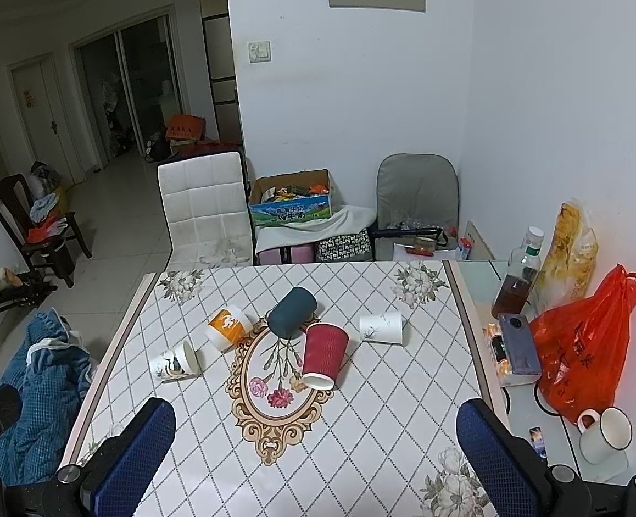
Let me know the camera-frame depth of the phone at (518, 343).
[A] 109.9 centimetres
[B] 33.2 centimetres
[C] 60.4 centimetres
C
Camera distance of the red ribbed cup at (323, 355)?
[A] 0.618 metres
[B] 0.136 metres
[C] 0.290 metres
A
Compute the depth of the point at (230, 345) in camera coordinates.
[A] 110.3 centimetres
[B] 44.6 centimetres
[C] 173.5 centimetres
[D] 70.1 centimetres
D
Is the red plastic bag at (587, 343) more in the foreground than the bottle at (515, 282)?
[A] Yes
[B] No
A
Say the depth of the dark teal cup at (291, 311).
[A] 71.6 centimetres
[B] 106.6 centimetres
A
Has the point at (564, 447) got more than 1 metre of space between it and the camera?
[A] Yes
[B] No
B
